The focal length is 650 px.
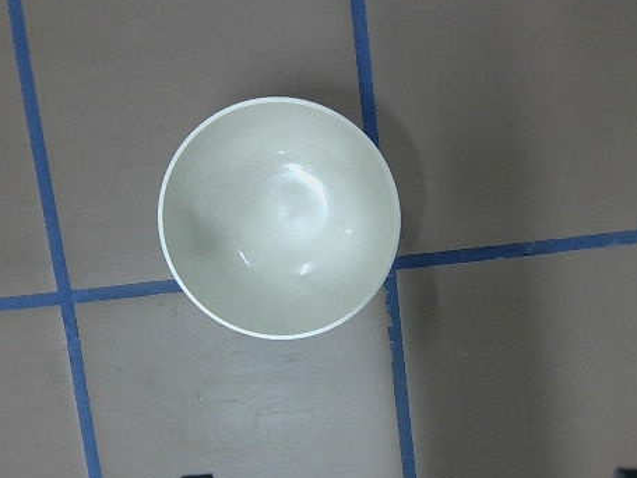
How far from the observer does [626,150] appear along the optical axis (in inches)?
17.54

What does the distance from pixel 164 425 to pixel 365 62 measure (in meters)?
0.31

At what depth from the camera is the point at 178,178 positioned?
1.400 ft

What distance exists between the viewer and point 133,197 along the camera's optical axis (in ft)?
1.58

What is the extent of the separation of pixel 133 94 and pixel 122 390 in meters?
0.22

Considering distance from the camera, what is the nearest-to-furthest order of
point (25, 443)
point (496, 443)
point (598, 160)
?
point (598, 160) → point (496, 443) → point (25, 443)

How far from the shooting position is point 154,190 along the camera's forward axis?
48.3 centimetres

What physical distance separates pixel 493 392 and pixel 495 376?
0.01 meters

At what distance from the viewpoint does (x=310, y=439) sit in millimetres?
490

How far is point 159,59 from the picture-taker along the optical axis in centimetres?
47.0

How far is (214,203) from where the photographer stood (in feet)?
1.56

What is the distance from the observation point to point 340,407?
0.49m

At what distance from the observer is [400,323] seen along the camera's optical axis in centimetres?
47.6

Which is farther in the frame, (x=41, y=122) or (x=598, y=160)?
(x=41, y=122)

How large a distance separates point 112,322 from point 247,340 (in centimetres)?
10.2

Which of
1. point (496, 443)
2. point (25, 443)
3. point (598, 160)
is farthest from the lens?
point (25, 443)

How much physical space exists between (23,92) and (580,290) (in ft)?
1.39

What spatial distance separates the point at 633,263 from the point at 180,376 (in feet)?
1.13

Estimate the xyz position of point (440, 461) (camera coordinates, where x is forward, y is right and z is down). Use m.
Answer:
(0.483, 0.093, 0.169)

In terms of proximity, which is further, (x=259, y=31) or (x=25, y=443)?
(x=25, y=443)

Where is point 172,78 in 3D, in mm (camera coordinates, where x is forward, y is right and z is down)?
(471, -103, -114)

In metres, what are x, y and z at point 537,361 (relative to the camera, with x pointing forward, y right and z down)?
(0.468, 0.161, 0.090)
